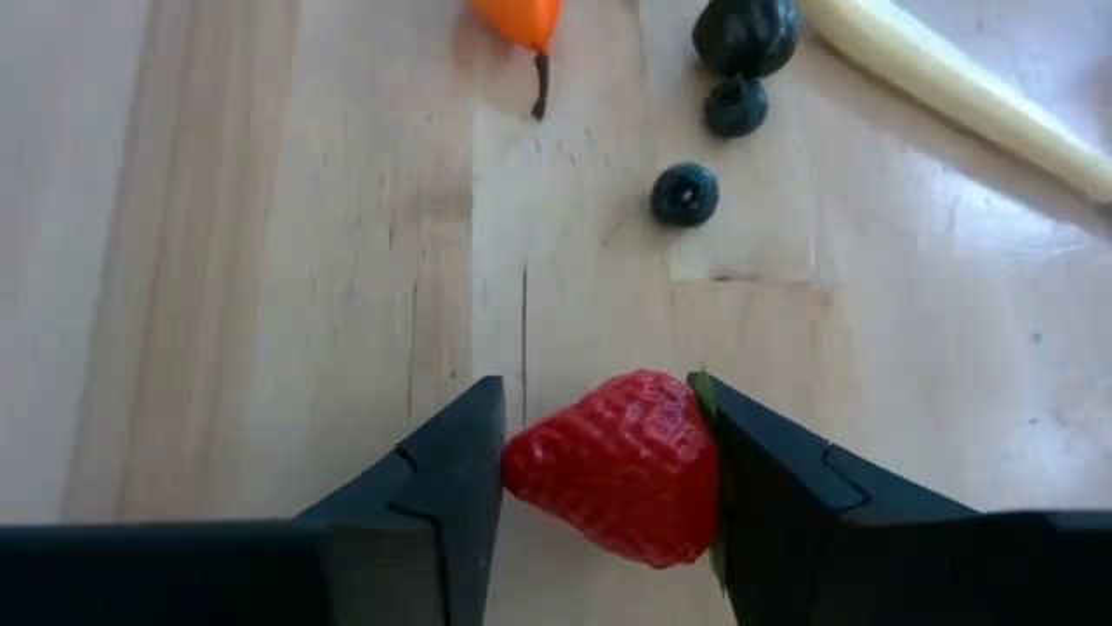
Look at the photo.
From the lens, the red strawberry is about nine centimetres away.
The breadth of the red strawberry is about three centimetres.
